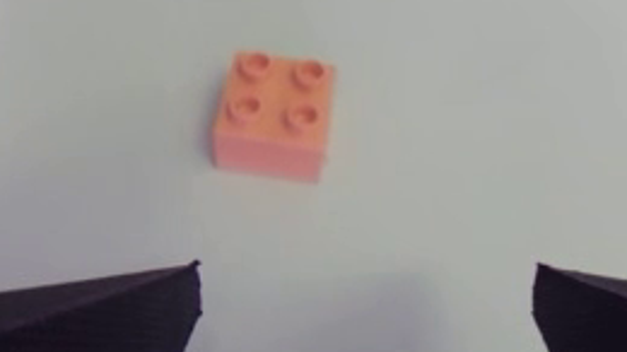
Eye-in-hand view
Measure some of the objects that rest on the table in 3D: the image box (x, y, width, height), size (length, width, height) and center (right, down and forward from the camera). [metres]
1. orange toy brick: [212, 51, 123, 132], [0.032, 0.030, 0.023], [-0.011, -0.016, 0.160] m

